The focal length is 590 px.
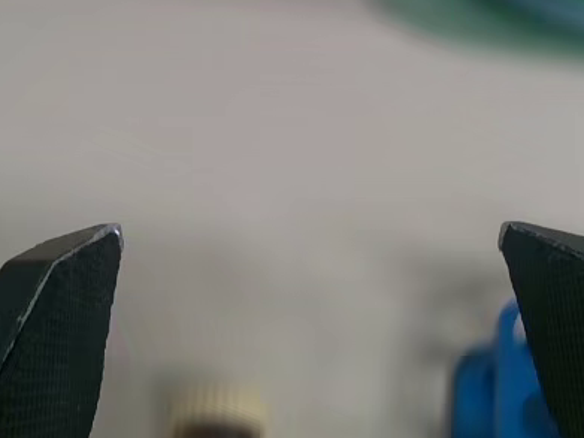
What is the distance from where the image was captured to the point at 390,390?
25.3cm

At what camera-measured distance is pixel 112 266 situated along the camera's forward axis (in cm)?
9.8

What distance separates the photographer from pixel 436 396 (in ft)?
0.843

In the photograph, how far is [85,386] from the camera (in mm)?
84

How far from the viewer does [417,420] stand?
24.8 centimetres

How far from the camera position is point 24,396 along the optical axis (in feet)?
0.212

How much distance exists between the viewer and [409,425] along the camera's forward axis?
0.807 feet

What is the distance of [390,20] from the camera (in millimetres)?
458
